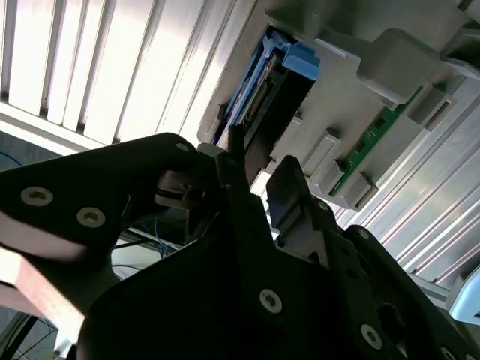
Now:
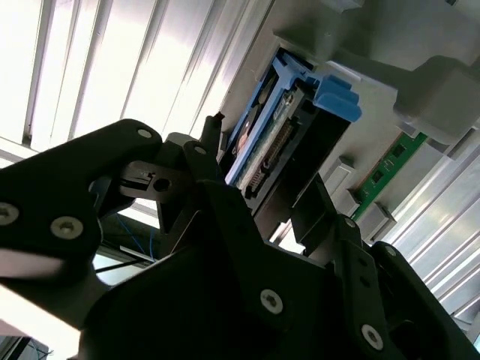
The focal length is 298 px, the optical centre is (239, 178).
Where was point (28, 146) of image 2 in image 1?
[45, 118]
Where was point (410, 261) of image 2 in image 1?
[393, 231]
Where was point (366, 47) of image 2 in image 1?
[350, 26]
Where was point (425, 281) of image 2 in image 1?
[408, 251]
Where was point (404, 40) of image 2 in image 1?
[385, 20]
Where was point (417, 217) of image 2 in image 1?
[399, 188]
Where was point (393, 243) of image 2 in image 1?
[376, 214]
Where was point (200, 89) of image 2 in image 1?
[199, 65]
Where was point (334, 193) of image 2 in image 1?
[322, 162]
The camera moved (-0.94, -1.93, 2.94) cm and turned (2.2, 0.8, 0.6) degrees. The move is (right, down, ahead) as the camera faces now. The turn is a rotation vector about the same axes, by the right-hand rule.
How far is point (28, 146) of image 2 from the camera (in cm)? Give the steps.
Match in image 1: (45, 118)
Lens distortion: small
Corrected for the turn = (45, 118) rotated by (-2.2, -0.8, -0.6) degrees = (40, 131)
Disparity in y = 131 - 146 = -15 px
Pixels from centre = 131 - 178 = -47 px
Depth = (focal length * move down - pixels from centre * move ahead) / disparity = (298 * (-1.93) - (-47) * 2.94) / (-15) = (-575.14 - (-138.18)) / (-15) = -436.96 / (-15) = 29.1 cm
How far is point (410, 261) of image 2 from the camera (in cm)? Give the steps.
Match in image 1: (393, 231)
Lens distortion: small
Corrected for the turn = (393, 231) rotated by (-2.2, -0.8, -0.6) degrees = (389, 241)
Disparity in x = 389 - 410 = -21 px
Pixels from centre = 389 - 239 = 150 px
Depth = (focal length * move right - pixels from centre * move ahead) / disparity = (298 * (-0.94) - 150 * 2.94) / (-21) = (-280.12 - 441) / (-21) = -721.12 / (-21) = 34.3 cm
